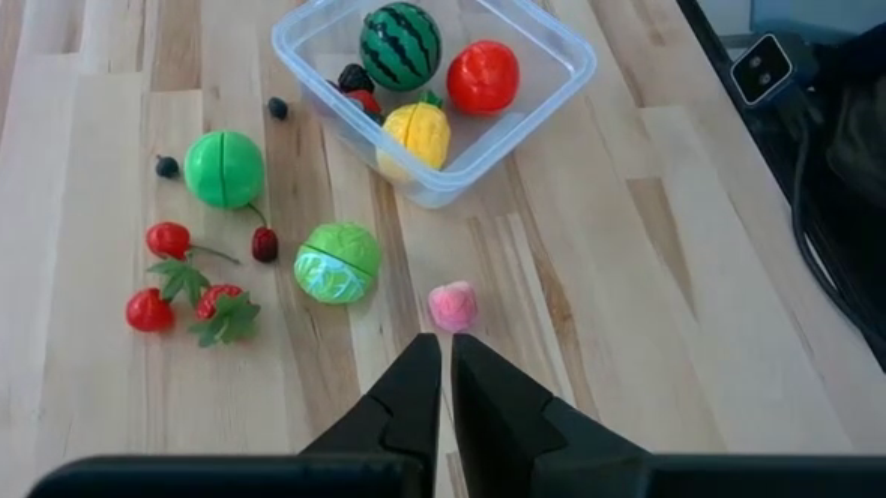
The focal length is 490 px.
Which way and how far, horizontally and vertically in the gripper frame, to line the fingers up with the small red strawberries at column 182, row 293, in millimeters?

left 153 millimeters / down 59 millimeters

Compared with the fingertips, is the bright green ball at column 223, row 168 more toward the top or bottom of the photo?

top

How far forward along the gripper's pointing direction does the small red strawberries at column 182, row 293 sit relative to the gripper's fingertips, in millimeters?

184 millimeters

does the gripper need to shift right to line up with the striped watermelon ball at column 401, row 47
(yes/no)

no

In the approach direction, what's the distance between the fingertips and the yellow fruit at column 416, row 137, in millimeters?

232 millimeters

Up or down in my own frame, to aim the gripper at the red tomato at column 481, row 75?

up

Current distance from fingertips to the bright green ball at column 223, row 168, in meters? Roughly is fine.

0.24 meters

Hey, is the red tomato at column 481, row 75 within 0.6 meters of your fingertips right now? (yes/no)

yes

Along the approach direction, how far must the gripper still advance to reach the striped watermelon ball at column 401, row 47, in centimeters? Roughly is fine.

28 centimeters

